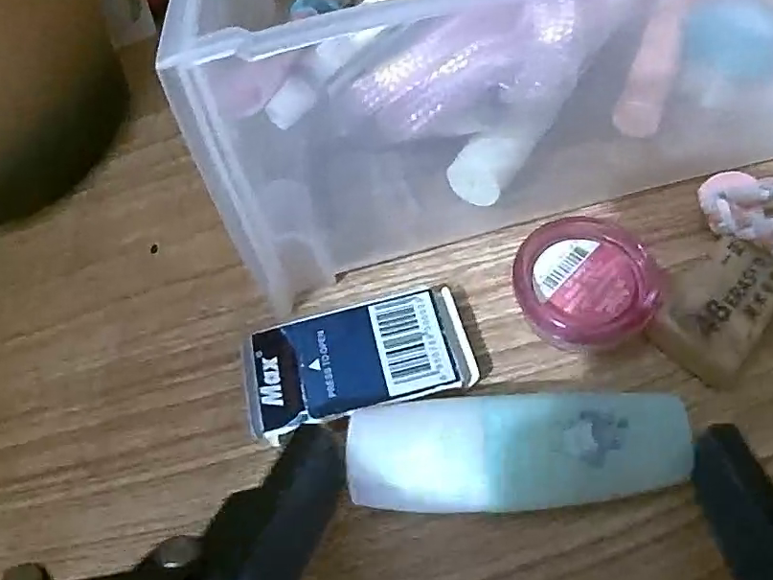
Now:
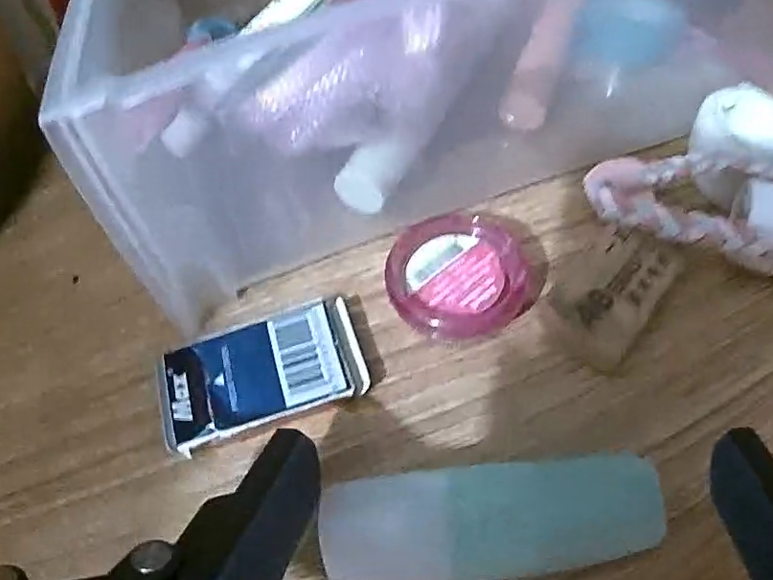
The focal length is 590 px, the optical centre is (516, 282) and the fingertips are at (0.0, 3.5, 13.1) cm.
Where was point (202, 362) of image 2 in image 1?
[294, 345]
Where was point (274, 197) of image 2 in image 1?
[382, 180]
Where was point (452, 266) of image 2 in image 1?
[581, 271]
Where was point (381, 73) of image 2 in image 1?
[511, 60]
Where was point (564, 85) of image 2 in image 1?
[677, 94]
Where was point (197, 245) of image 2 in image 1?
[297, 223]
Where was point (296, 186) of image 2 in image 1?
[407, 171]
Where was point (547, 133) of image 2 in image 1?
[661, 141]
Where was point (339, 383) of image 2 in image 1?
[447, 375]
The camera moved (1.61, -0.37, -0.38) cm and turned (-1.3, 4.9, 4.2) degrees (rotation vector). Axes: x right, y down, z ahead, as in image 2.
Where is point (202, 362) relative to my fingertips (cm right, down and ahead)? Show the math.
In image 1: (294, 345)
Lens distortion: too large to triangulate
Depth ≈ 12.9 cm
Right of the camera ≈ -7.7 cm
Down from the camera ≈ 2.0 cm
Offset = (right, down, depth) - fingertips = (-7.7, 2.0, 12.9) - (0.0, 3.5, 13.1) = (-7.7, -1.5, -0.2) cm
Between the fingers? no
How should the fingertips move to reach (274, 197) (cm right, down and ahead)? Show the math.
In image 1: (382, 180)
Lens distortion: too large to triangulate
Depth ≈ 12.6 cm
Right of the camera ≈ -5.5 cm
Down from the camera ≈ -2.0 cm
Offset = (right, down, depth) - fingertips = (-5.5, -2.0, 12.6) - (0.0, 3.5, 13.1) = (-5.5, -5.5, -0.5) cm
Between the fingers? no
